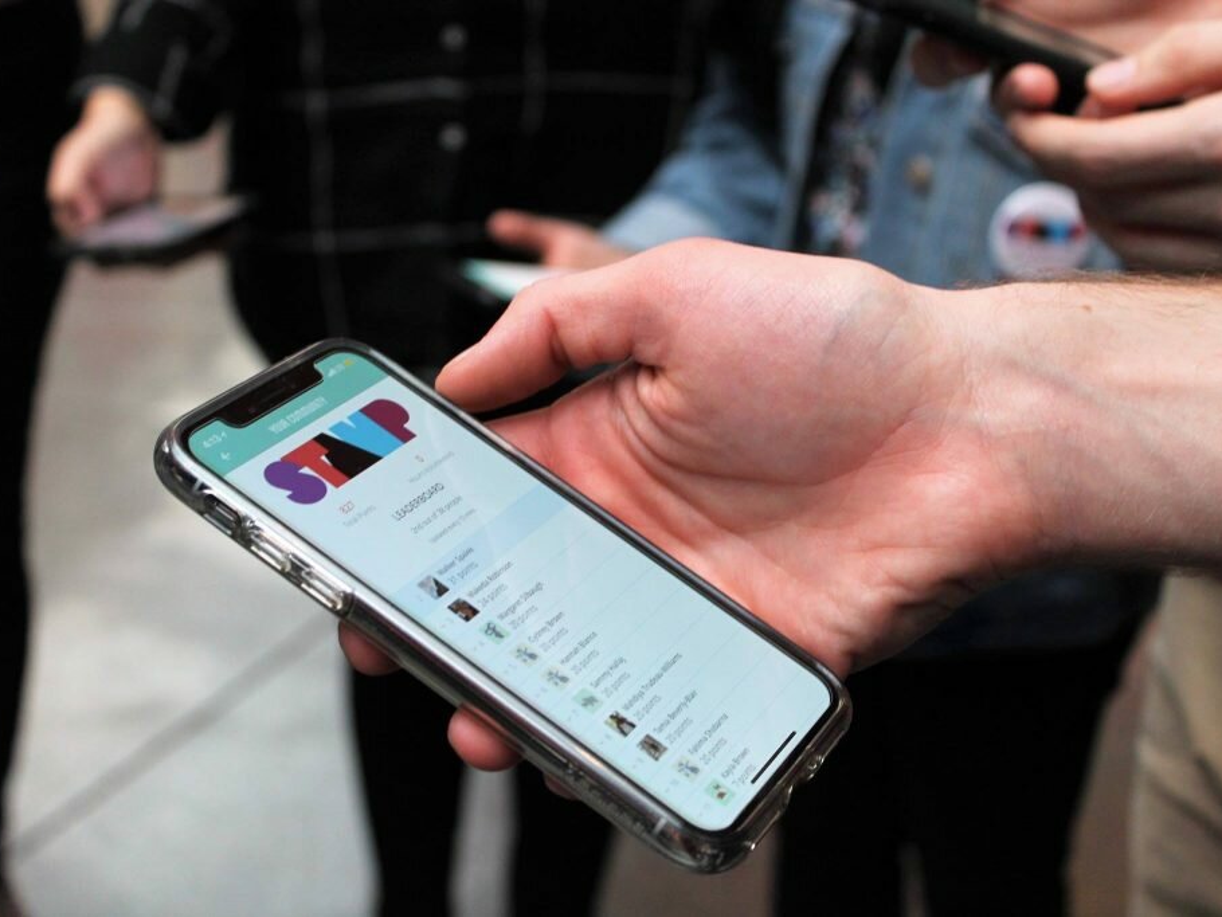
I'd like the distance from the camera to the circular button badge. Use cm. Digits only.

80.2

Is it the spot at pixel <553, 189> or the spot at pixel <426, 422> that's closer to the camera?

spot at pixel <426, 422>

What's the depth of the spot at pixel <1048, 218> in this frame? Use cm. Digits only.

79.9

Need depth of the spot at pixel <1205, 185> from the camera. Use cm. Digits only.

70.9

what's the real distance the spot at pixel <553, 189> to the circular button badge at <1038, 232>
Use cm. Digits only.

27.8

